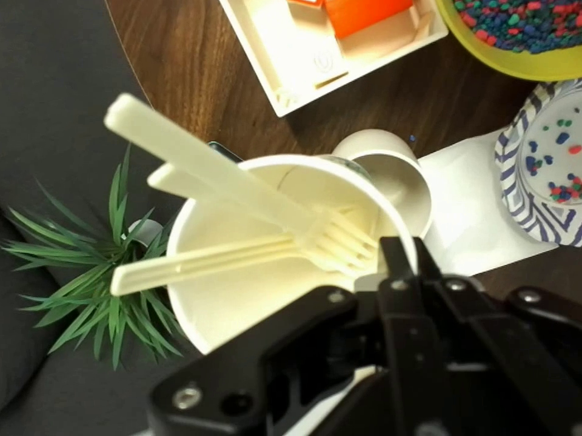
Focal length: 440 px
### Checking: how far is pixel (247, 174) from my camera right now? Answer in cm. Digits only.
14.0

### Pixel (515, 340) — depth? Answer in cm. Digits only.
9.3

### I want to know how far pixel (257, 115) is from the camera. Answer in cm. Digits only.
39.2

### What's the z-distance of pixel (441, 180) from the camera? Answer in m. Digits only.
0.390

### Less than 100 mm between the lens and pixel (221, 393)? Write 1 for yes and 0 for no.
1

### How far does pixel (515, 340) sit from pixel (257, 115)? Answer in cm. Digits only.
33.0

